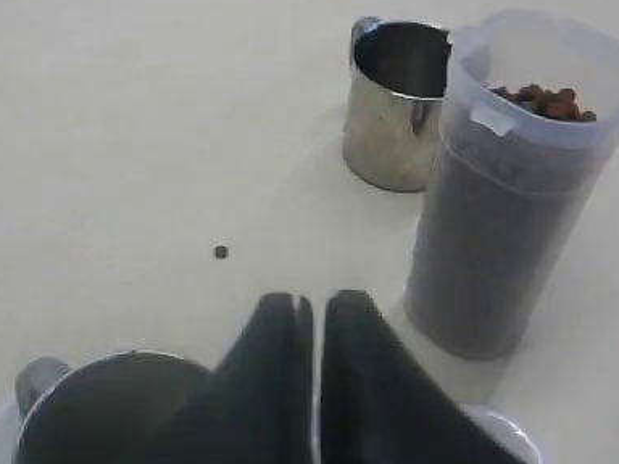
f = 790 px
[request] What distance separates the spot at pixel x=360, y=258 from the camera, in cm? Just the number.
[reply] 48.8
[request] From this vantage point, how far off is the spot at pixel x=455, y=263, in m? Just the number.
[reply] 0.393
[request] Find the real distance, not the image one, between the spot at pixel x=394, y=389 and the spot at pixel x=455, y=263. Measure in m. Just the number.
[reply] 0.311
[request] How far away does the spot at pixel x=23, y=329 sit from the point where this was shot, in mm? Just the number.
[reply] 453
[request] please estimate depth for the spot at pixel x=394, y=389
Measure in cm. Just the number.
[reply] 8.8
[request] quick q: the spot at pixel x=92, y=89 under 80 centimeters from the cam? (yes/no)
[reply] Yes.
